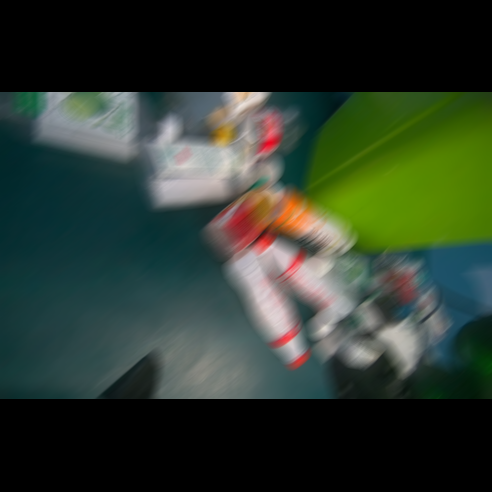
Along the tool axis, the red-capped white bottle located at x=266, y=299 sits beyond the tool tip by 124 mm.
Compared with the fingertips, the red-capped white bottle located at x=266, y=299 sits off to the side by 34 mm right.
